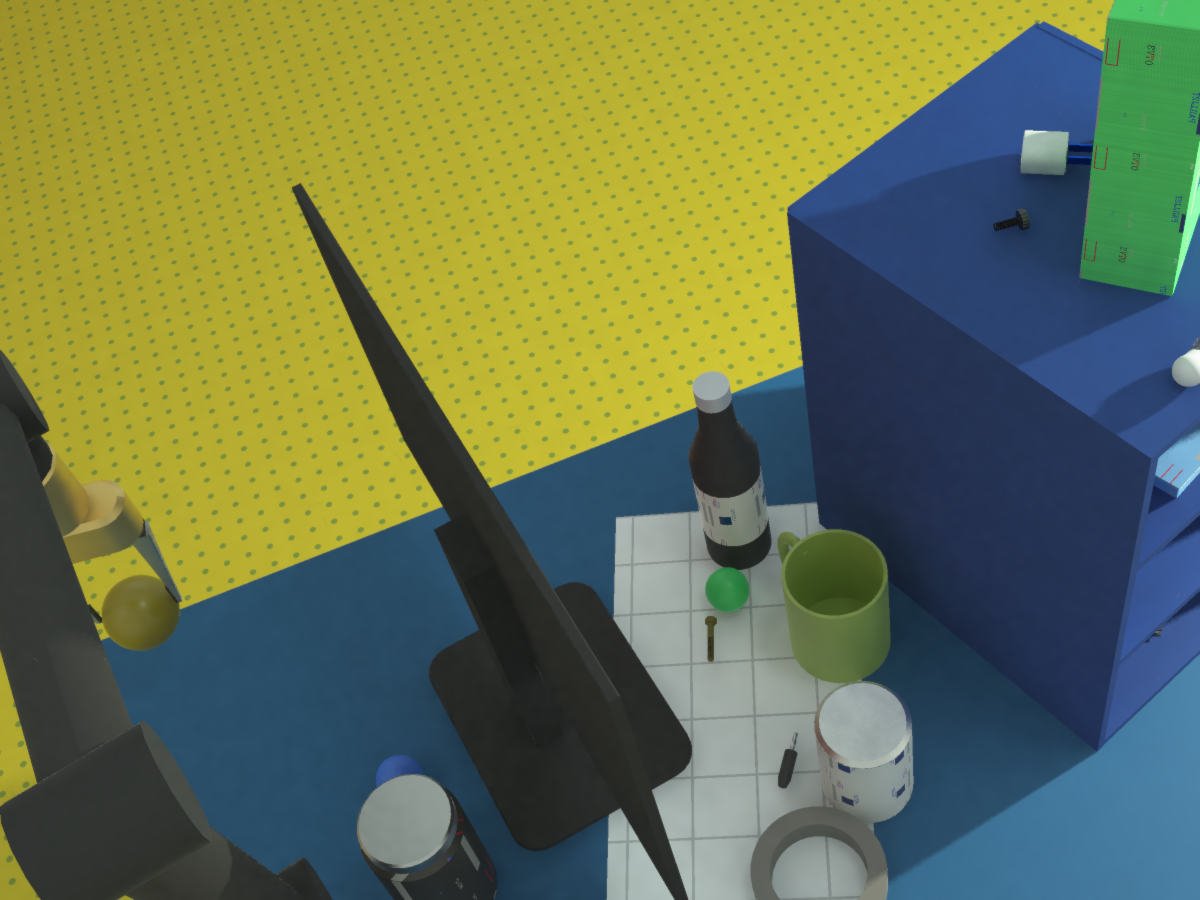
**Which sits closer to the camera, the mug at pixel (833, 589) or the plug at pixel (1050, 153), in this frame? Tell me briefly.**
Going with the plug.

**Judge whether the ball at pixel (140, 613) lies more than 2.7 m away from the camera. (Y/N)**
N

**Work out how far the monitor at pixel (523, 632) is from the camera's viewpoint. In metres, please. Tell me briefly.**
Roughly 1.21 m from the viewpoint.

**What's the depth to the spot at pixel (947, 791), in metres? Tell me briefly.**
Roughly 1.26 m from the viewpoint.

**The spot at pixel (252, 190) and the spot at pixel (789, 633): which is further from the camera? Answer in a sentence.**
The spot at pixel (252, 190) lies farther out.

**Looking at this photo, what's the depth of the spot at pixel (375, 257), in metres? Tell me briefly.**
About 3.06 m.

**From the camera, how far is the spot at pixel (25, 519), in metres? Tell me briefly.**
About 0.94 m from the camera.

